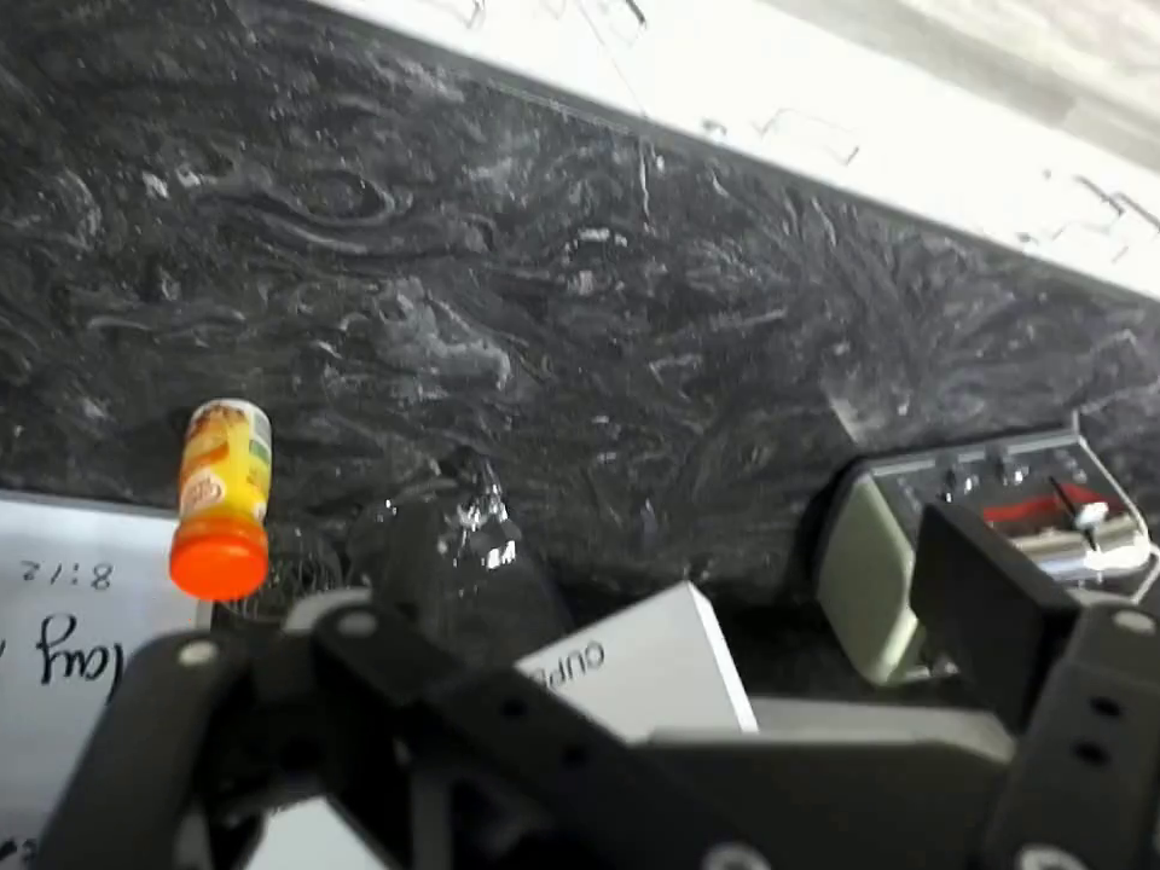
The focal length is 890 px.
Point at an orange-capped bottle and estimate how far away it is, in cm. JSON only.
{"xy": [225, 496], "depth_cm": 71.5}
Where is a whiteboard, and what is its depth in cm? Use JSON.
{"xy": [5, 663], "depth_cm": 74.6}
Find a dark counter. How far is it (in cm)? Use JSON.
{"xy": [405, 328], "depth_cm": 75.0}
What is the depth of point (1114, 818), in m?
0.074
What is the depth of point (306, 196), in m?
0.644
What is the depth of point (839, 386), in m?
0.900
